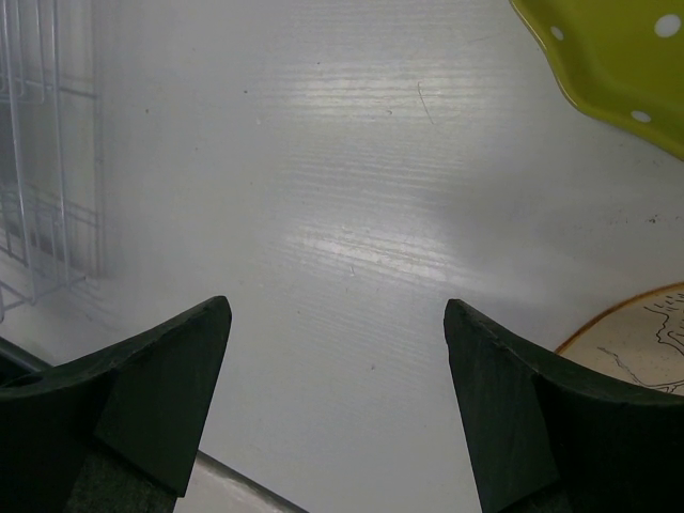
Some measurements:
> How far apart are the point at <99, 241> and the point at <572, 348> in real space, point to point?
Roughly 37.3 cm
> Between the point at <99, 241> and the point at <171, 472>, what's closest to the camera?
The point at <171, 472>
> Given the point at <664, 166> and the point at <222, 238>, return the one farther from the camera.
The point at <222, 238>
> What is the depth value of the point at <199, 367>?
Roughly 12.0 cm
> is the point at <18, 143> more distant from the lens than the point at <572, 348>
Yes
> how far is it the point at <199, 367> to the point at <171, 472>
Roughly 2.8 cm
